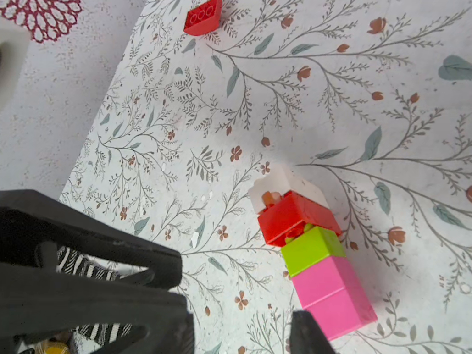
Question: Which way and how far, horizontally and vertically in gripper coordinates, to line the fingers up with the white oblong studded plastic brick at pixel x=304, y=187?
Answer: 0.046 m to the right; 0.037 m down

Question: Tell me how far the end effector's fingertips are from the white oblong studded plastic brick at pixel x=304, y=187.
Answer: 0.148 m

